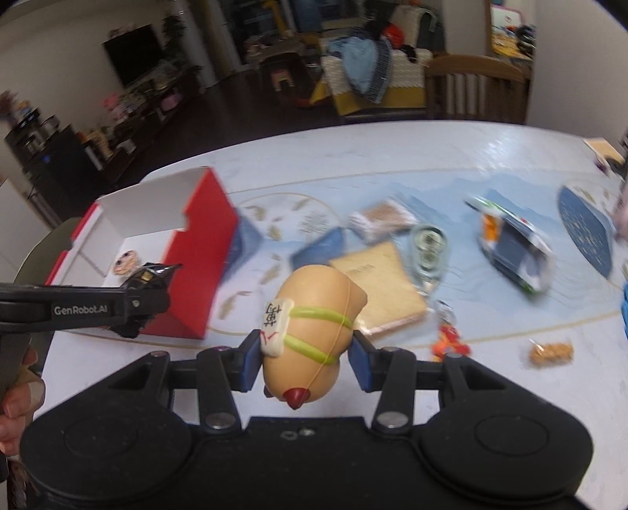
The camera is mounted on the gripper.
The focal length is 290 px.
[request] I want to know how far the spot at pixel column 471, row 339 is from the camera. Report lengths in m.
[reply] 0.264
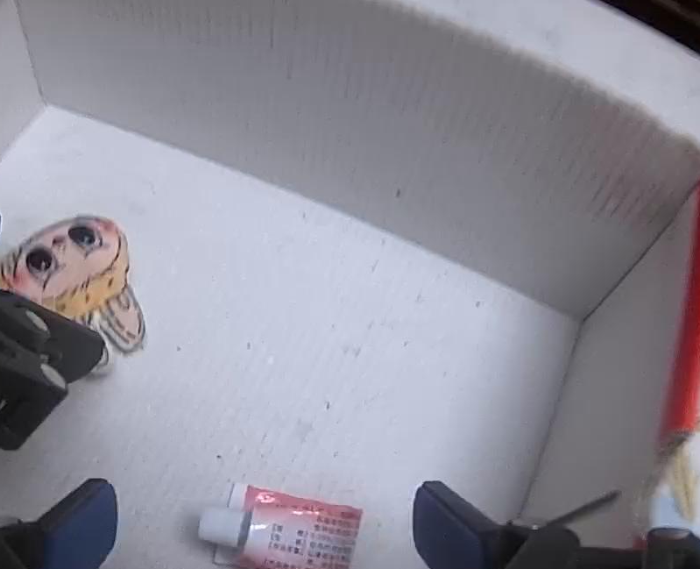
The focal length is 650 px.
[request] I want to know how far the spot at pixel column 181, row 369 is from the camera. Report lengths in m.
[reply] 0.236
